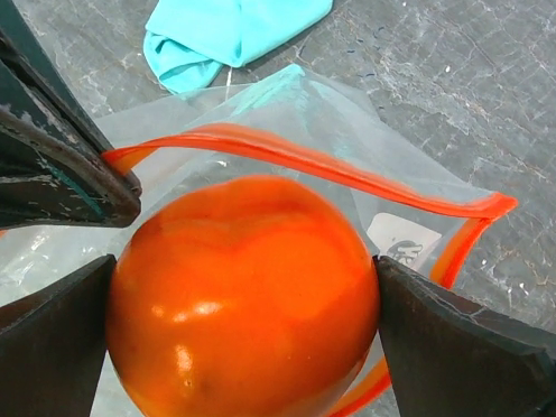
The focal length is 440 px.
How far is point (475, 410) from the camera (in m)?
0.082
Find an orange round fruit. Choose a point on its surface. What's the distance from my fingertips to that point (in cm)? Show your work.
Where the fingertips would meet: pixel (243, 261), depth ≈ 14.9 cm
Orange round fruit: pixel (242, 308), depth ≈ 10.7 cm
Forward = object depth - fingertip depth = 10.7 - 14.9 = -4.2 cm
Right of the fingertips ≈ 0.0 cm
Down from the fingertips ≈ 0.7 cm
Total distance = √(forward² + right² + down²) = √((-4.2)² + 0.0² + 0.7²) = 4.3 cm
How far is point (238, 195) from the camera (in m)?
0.131
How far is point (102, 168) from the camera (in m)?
0.118
